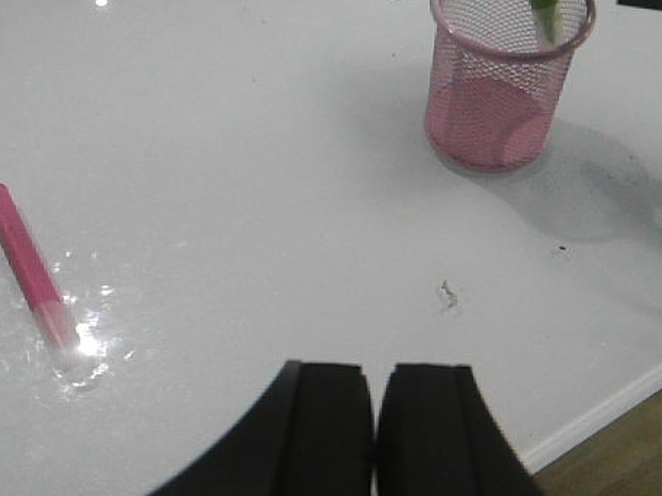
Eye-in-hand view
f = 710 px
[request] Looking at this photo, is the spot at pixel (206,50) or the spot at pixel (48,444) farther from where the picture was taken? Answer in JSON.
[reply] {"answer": "spot at pixel (206,50)"}
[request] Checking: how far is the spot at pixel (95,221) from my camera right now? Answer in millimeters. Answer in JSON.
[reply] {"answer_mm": 431}
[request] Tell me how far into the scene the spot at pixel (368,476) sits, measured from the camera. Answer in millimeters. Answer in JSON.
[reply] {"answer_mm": 88}
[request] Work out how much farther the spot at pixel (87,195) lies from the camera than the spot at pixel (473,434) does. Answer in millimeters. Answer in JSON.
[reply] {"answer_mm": 347}
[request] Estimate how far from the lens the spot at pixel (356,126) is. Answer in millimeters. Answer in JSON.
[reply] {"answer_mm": 466}
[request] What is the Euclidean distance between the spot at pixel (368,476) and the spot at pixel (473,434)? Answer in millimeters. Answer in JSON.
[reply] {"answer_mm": 16}
